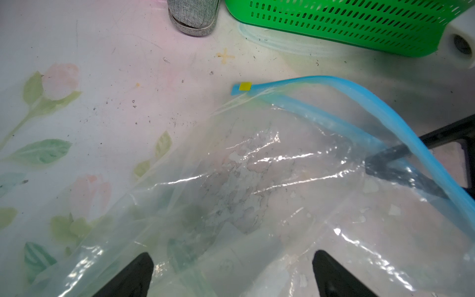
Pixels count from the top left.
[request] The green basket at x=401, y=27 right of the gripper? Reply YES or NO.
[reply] YES
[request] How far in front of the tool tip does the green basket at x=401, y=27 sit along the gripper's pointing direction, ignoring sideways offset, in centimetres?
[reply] 18.1 centimetres
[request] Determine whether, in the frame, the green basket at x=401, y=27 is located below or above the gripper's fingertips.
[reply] above
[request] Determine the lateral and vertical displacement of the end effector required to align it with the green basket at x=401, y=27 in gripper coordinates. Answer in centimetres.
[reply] 20.1 centimetres right; 13.0 centimetres up
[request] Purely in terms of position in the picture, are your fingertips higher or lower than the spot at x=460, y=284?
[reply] higher
